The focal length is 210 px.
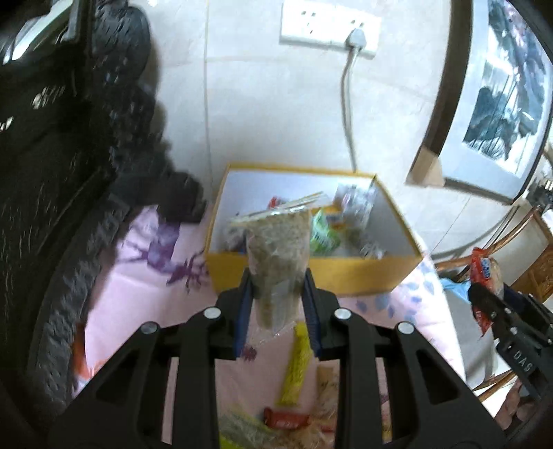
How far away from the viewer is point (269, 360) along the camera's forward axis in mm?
262

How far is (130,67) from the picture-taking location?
0.683ft

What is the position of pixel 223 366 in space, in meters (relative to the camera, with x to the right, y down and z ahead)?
(-0.075, 0.211, 0.247)

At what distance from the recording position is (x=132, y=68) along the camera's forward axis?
21.1cm

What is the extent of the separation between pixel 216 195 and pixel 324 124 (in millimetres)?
292

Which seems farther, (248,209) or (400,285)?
(248,209)

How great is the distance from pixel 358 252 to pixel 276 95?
13.54 inches

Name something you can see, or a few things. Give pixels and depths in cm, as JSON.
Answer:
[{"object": "yellow box", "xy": [345, 272], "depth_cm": 27.8}, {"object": "yellow bar", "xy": [297, 362], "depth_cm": 24.7}]

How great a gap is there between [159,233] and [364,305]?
0.435 m

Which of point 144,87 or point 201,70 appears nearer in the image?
point 144,87

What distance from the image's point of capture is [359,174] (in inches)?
16.80

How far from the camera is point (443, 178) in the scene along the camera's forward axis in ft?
1.313

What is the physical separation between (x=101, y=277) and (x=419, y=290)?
0.651 meters

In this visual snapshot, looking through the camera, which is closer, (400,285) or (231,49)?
(231,49)

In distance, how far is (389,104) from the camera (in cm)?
33.4

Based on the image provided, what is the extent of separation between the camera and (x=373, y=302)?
1.111 ft

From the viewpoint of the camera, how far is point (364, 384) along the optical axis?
0.042 meters

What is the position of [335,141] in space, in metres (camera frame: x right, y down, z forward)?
(0.121, -0.160, 0.400)
